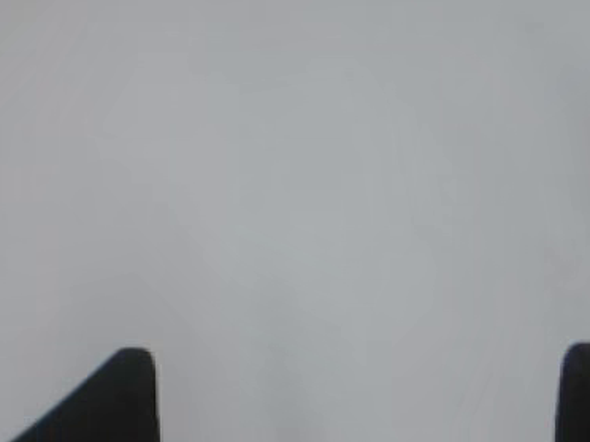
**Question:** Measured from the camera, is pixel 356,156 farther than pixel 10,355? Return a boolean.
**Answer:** True

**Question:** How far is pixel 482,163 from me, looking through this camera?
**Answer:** 53.1 cm

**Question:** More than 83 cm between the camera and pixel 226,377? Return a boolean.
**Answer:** False

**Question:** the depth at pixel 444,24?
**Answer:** 64.6 cm

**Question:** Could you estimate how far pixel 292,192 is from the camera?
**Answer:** 52.0 cm

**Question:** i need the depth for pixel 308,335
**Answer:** 44.4 cm

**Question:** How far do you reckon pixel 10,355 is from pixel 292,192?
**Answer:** 19.4 cm

